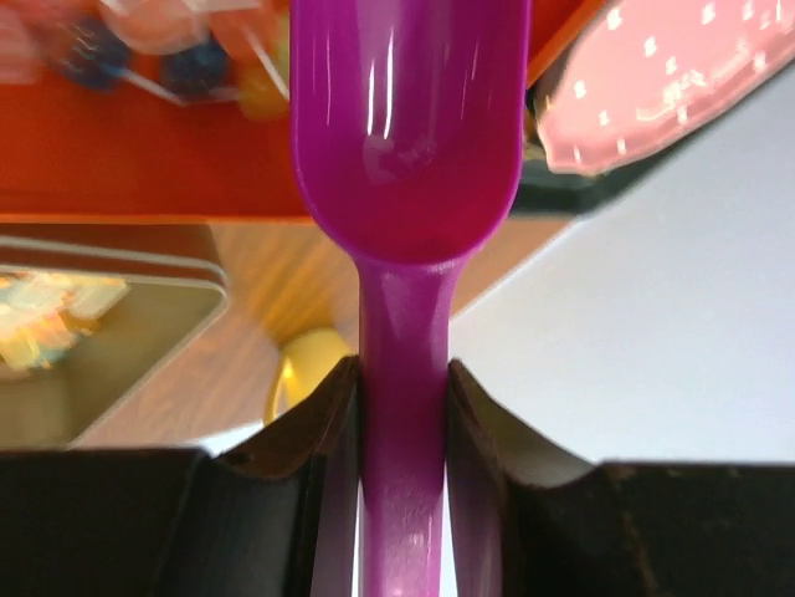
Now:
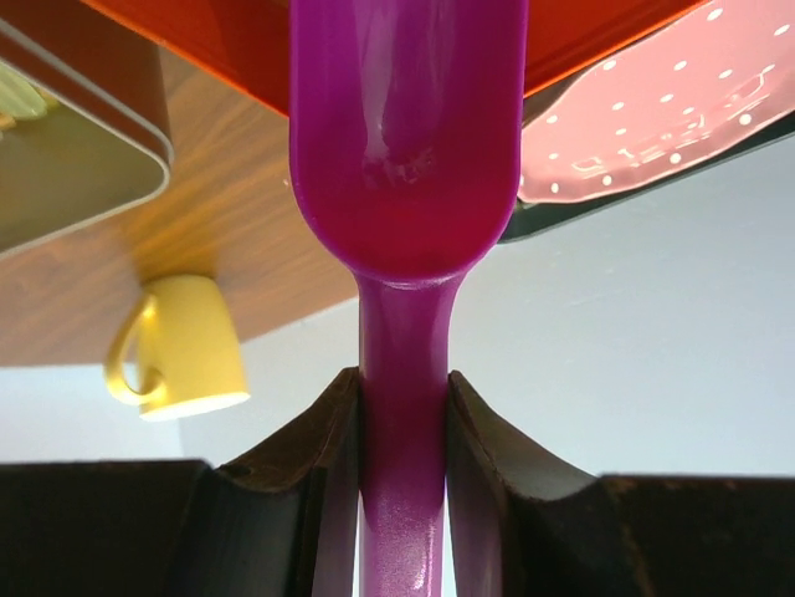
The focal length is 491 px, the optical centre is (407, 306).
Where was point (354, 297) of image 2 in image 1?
[471, 301]
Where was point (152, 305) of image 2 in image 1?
[288, 363]
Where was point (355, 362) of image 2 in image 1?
[489, 362]
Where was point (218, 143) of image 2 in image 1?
[282, 229]
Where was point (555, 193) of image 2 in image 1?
[621, 151]
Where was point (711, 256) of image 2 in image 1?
out of view
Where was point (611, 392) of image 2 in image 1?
[768, 333]
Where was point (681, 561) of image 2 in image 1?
on the gripper
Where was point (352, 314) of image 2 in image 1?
[473, 317]
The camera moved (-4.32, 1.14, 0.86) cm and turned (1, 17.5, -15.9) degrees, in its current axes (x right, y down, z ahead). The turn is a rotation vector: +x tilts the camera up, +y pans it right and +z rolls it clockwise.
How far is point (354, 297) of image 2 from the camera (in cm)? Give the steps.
Match in image 1: (471, 301)
Lens distortion: small
Without the rotation = (471, 301) rotated by (-1, -17.5, 15.9) degrees = (319, 306)
Parallax in x = 319 - 354 = -35 px
Pixels from centre = 319 - 407 = -88 px
Depth = (focal length * move right - pixels from centre * move ahead) / parallax = (491 * (-4.32) - (-88) * 0.86) / (-35) = (-2121.12 - (-75.68)) / (-35) = -2045.44 / (-35) = 58.4 cm
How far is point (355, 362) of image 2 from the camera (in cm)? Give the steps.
Match in image 1: (489, 362)
Lens distortion: small
Without the rotation = (489, 362) rotated by (-1, -17.5, 15.9) degrees = (320, 370)
Parallax in x = 320 - 355 = -35 px
Pixels from centre = 320 - 407 = -87 px
Depth = (focal length * move right - pixels from centre * move ahead) / parallax = (491 * (-4.32) - (-87) * 0.86) / (-35) = (-2121.12 - (-74.82)) / (-35) = -2046.3 / (-35) = 58.5 cm
